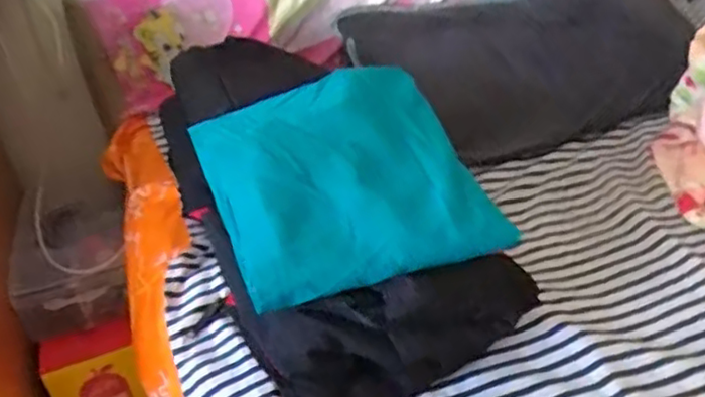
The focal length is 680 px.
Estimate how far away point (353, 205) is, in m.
0.70
